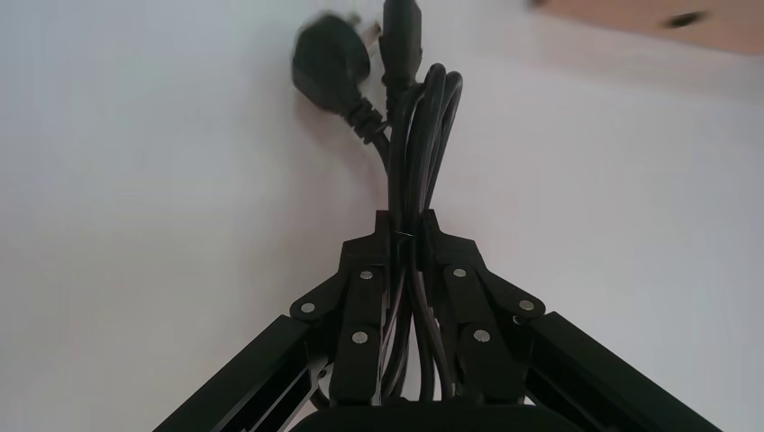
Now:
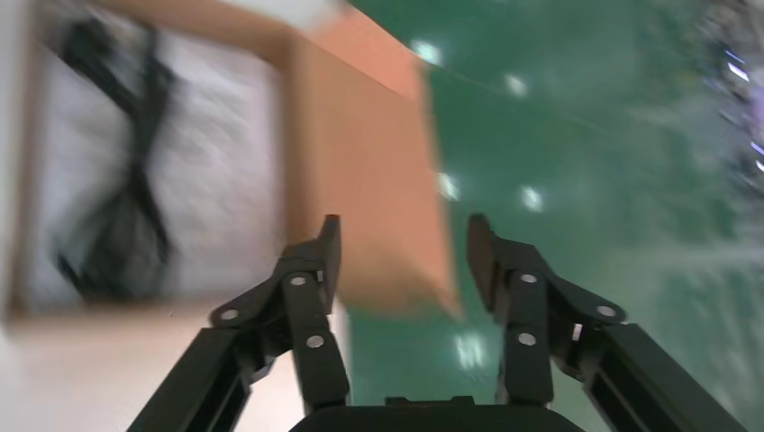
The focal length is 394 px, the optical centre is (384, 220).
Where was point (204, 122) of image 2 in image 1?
out of view
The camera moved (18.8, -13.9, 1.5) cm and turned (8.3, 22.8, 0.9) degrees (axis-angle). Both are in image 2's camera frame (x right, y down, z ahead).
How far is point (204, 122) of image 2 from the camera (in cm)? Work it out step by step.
Match in image 1: out of view, so can't triangulate
Estimated depth ≈ 32.4 cm
